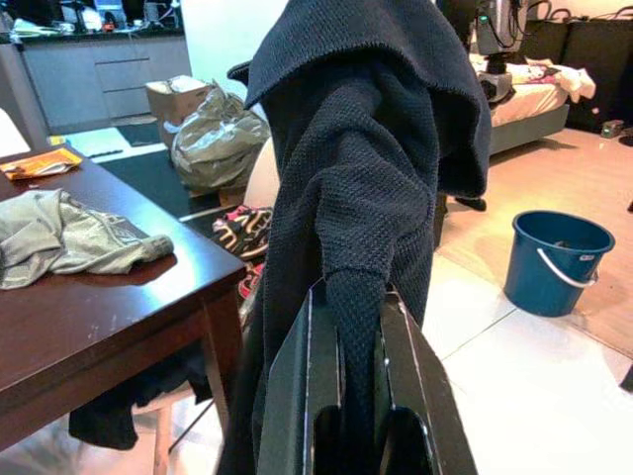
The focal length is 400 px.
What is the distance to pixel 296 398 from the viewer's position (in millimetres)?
65

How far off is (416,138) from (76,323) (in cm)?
38.8

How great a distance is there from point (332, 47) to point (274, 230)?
0.168 feet

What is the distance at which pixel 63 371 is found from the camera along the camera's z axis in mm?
348

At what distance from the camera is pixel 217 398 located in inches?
21.19

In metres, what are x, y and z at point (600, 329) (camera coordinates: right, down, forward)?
(0.925, 0.302, 1.294)

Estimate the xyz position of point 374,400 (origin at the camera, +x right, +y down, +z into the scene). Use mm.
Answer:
(10, 30, 72)

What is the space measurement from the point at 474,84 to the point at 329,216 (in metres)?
0.075

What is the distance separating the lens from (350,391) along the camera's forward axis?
74 millimetres

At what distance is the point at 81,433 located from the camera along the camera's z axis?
62.4cm

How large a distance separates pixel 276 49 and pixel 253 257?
25.23 inches

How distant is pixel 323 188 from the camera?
9.9cm

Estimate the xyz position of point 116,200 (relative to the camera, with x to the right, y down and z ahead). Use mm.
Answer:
(-320, -58, 629)

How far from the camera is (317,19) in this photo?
4.32 inches

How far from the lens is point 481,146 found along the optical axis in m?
0.148

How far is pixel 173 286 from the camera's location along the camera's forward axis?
429mm

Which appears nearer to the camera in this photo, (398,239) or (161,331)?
(398,239)

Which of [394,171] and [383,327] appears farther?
[394,171]

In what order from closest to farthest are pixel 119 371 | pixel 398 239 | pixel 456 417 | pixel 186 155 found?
pixel 456 417
pixel 398 239
pixel 119 371
pixel 186 155

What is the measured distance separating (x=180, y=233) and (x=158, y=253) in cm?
6.8

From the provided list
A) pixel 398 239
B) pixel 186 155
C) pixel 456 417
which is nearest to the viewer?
pixel 456 417

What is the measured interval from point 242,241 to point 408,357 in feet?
2.251

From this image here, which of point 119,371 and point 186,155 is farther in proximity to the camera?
point 186,155
